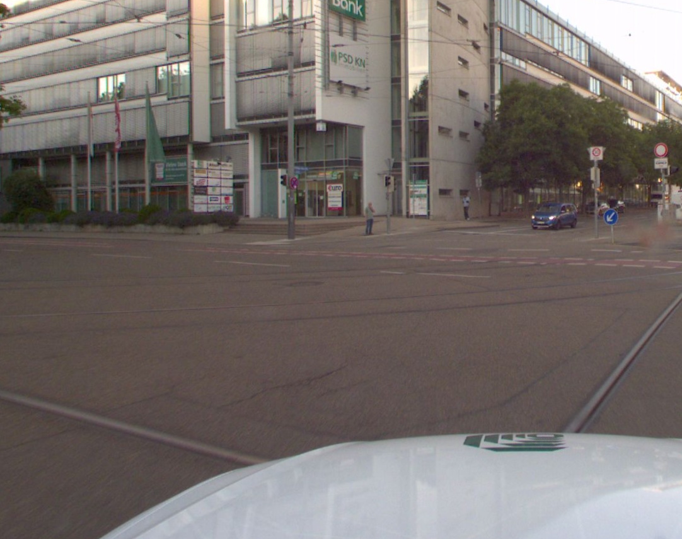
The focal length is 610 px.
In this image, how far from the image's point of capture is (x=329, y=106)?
1612 inches

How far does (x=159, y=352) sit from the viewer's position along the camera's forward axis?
7.70 meters

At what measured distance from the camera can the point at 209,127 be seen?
52051mm

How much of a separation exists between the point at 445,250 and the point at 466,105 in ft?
82.8

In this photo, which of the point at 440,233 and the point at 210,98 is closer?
the point at 440,233

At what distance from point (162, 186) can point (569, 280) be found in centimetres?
4734

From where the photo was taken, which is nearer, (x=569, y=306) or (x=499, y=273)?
(x=569, y=306)

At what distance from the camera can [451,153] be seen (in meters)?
42.7

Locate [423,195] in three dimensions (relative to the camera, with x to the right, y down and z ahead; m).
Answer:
(5.80, -4.99, 41.70)

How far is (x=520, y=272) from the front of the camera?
14.2 m

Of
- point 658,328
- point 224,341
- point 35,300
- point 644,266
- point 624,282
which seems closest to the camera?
point 658,328

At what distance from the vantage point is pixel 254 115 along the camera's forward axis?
4544 cm

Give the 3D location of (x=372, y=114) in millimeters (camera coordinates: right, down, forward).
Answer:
(2442, -10947, 43968)

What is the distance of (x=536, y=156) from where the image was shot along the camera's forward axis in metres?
40.5

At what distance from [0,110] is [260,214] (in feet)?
74.3

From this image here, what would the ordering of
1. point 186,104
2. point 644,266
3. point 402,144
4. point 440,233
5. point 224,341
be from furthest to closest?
point 186,104 → point 402,144 → point 440,233 → point 644,266 → point 224,341

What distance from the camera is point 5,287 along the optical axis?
1567cm

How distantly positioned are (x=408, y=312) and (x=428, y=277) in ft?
15.5

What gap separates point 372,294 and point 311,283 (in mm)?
2515

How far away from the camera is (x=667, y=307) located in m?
8.48

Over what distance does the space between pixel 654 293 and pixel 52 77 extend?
212ft

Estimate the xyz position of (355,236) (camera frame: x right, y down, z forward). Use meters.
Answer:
(1.07, -1.81, 34.54)

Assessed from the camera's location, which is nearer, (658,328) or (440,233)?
(658,328)
